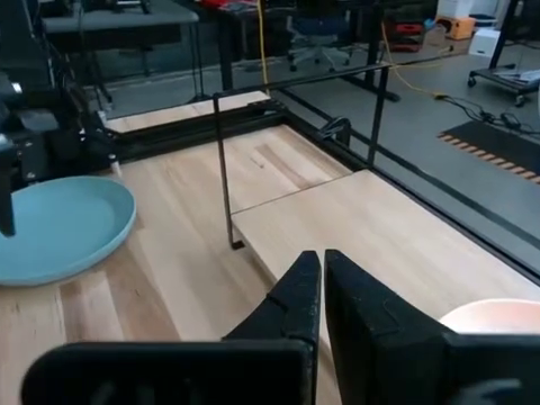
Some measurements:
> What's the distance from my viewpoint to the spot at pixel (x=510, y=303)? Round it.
0.3 m
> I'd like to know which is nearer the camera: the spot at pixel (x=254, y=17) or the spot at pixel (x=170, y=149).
The spot at pixel (x=170, y=149)
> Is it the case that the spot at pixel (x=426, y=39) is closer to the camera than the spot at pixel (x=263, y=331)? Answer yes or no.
No
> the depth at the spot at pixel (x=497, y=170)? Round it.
2.2 m
